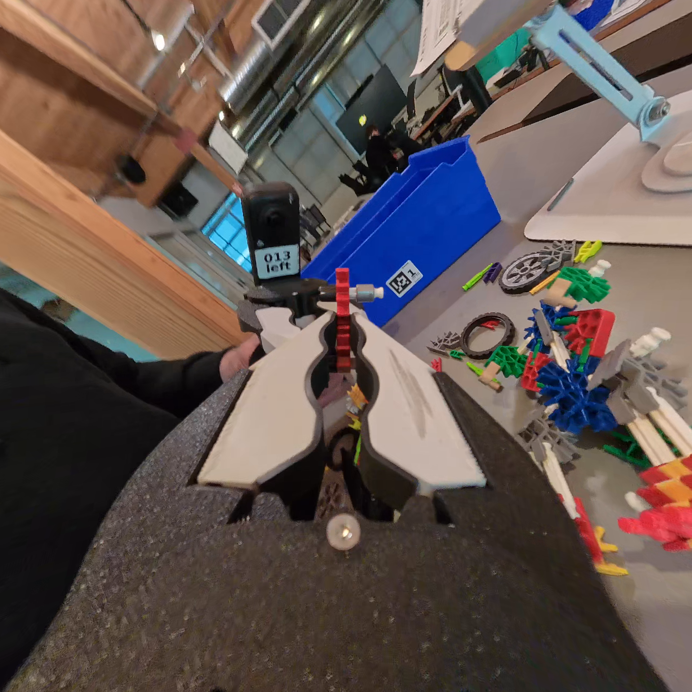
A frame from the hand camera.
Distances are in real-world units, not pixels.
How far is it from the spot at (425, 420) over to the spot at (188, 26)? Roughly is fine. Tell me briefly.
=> Approximately 5.0 m.
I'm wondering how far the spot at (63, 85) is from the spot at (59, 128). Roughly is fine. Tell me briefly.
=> Roughly 0.4 m.
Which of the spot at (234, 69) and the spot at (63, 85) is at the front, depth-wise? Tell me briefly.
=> Should be the spot at (63, 85).
